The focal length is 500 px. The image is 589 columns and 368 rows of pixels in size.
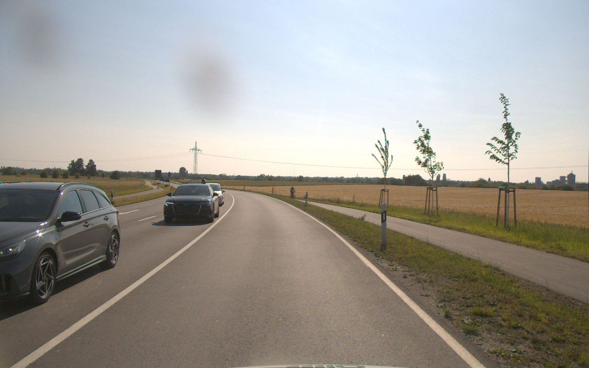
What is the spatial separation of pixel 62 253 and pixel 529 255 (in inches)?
423

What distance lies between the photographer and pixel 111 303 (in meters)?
6.29

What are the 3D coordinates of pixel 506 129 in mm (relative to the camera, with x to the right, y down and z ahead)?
(8856, -2100, 21187)

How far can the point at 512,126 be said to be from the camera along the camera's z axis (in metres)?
22.1

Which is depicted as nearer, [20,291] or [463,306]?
[20,291]

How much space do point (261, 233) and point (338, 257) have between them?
496cm

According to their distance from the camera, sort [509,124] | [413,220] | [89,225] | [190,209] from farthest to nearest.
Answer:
[413,220] → [509,124] → [190,209] → [89,225]

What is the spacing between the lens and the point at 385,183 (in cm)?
4121

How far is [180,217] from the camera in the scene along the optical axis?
62.3 feet

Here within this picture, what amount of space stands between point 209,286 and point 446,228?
15.5 metres

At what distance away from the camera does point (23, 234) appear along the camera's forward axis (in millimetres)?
6094

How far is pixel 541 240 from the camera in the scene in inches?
638

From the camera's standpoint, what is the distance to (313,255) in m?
10.5

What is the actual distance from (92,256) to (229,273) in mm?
2179

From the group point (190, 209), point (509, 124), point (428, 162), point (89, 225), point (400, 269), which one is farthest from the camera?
point (428, 162)

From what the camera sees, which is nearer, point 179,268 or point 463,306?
point 463,306

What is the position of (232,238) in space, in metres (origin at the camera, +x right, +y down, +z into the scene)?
(-1.83, 1.49, 13.46)

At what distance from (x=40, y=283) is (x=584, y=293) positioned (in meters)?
8.01

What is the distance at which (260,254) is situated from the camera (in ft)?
34.8

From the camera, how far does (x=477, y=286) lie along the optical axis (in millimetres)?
7499

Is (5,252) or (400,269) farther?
(400,269)

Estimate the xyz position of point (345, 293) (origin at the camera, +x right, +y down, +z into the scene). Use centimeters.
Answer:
(64, 150, 692)

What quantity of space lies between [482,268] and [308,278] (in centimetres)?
371
